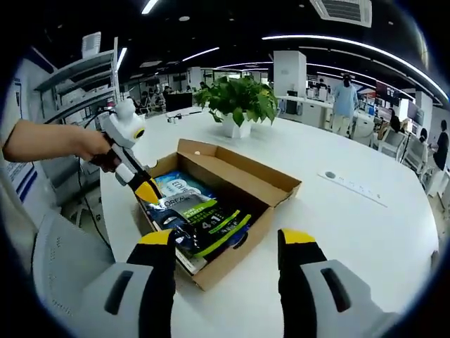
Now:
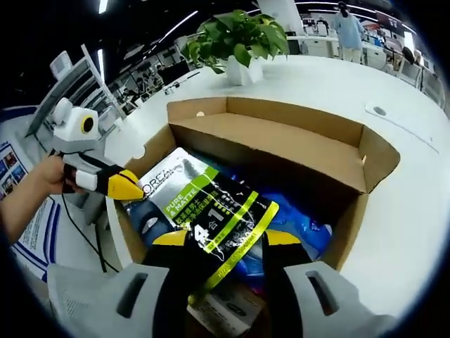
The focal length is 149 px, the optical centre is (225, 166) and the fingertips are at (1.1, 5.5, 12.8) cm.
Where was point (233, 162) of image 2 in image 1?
[211, 186]
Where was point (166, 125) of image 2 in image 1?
[175, 153]
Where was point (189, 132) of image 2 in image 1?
[189, 161]
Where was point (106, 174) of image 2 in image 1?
[142, 178]
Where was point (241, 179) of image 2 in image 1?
[214, 196]
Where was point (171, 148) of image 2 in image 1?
[173, 168]
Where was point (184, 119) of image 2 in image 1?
[187, 153]
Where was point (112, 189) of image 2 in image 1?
[140, 189]
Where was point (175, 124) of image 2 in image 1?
[181, 154]
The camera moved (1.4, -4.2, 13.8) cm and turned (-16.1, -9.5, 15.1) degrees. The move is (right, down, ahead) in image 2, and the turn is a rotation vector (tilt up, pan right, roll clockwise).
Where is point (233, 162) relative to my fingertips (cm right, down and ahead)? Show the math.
Match in image 1: (211, 186)
Lens distortion: small
Without the rotation = (211, 186) rotated by (16.1, 9.5, -15.1) degrees = (236, 144)
Disparity in y = 144 - 162 = -18 px
Pixels from centre = 144 - 166 = -22 px
Depth = (focal length * move down - pixels from centre * move ahead) / disparity = (149 * (-4.2) - (-22) * 13.8) / (-18) = (-625.8 - (-303.6)) / (-18) = -322.2 / (-18) = 17.9 cm
Right of the camera = (x - centre x) * depth / focal length = (233 - 225) * 17.9 / 149 = 1.0 cm
Down from the camera = (y - centre y) * depth / focal length = (162 - 166) * 17.9 / 149 = -0.5 cm
From the fingertips = (right, down, depth) - fingertips = (1.0, -0.5, 17.9) - (1.1, 5.5, 12.8) = (-0.1, -6.0, 5.1) cm
Between the fingers? no
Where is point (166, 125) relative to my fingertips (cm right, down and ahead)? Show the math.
Match in image 1: (175, 153)
Lens distortion: small
Without the rotation = (175, 153) rotated by (16.1, 9.5, -15.1) degrees = (192, 121)
Disparity in x = 192 - 166 = 26 px
Pixels from centre = 192 - 225 = -33 px
Depth = (focal length * move right - pixels from centre * move ahead) / disparity = (149 * 1.4 - (-33) * 13.8) / 26 = (208.6 - (-455.4)) / 26 = 664 / 26 = 25.5 cm
Right of the camera ~ -11.0 cm
Down from the camera ~ -7.6 cm
From the fingertips = (right, down, depth) - fingertips = (-11.0, -7.6, 25.5) - (1.1, 5.5, 12.8) = (-12.1, -13.1, 12.7) cm
Between the fingers? no
